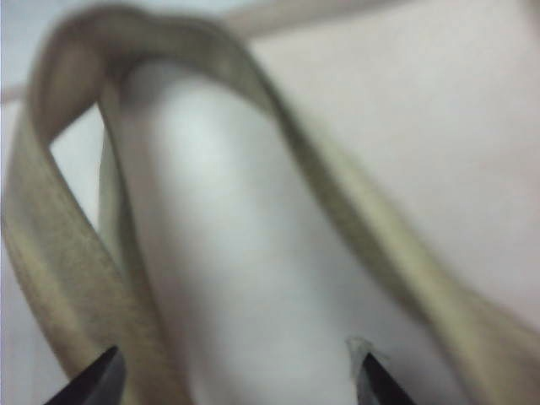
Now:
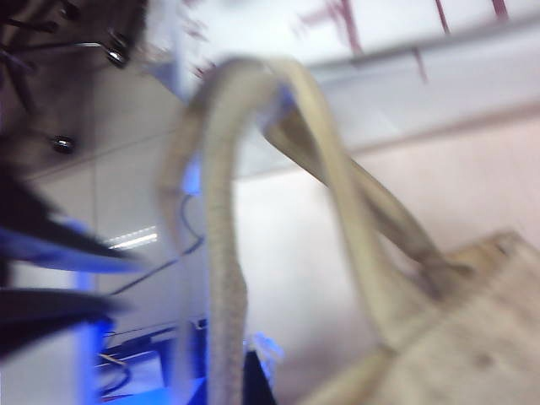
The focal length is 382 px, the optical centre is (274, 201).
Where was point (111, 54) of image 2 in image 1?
out of view
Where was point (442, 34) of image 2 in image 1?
out of view
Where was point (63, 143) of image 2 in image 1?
out of view
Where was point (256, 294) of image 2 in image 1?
out of view
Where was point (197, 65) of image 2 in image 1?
out of view
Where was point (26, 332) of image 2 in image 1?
moved
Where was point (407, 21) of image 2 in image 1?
out of view
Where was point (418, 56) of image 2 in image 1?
out of view
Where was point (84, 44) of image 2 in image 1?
out of view
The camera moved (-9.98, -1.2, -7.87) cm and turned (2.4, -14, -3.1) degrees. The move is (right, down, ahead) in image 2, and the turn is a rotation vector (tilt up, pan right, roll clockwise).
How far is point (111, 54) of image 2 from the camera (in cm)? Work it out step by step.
Match in image 1: out of view, so can't triangulate
Estimated depth ≈ 139.7 cm
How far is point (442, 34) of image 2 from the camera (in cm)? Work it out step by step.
Match in image 1: out of view, so can't triangulate
Estimated depth ≈ 24.8 cm
